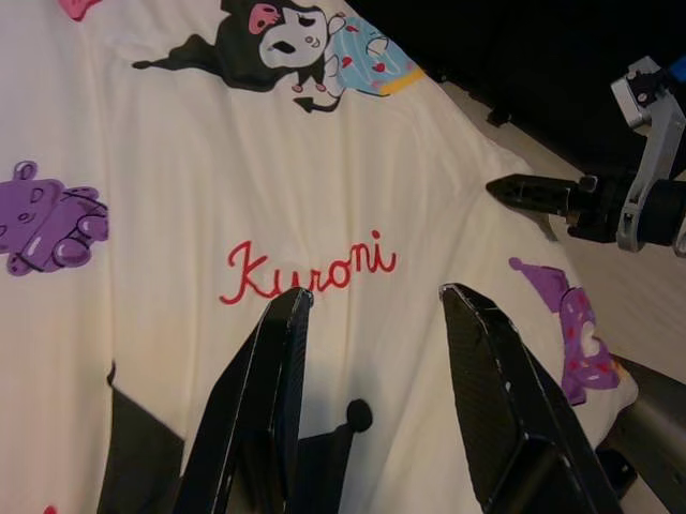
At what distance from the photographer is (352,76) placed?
431 mm

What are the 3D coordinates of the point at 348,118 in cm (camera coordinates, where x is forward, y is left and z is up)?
(39.8, -0.1, 12.7)

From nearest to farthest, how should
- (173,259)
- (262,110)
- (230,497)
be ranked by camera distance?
(230,497) → (173,259) → (262,110)

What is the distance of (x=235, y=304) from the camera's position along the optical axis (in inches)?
11.77

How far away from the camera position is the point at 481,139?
398 mm

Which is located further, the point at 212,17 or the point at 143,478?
the point at 212,17

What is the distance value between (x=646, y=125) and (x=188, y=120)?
15.05 inches

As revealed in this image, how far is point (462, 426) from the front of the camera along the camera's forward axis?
0.311 ft

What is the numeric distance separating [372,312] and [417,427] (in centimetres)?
7.8

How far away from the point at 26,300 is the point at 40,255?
0.035 meters

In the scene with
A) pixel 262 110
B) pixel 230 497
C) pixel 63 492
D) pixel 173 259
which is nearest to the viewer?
pixel 230 497

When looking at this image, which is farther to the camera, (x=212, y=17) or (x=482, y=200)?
(x=212, y=17)

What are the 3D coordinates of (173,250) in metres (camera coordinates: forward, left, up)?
(0.315, 0.125, 0.006)

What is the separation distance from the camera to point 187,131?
0.384 m

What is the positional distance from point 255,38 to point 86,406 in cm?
37.7

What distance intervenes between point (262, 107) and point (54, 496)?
324mm

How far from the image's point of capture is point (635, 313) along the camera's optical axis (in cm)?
86.9

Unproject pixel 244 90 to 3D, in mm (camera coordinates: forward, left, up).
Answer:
(416, 97, 159)

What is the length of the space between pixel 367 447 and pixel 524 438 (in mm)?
219

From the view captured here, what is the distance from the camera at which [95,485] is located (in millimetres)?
249

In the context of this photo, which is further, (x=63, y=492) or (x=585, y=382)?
(x=585, y=382)

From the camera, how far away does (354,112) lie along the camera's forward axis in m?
0.402

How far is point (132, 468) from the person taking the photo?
0.839 ft
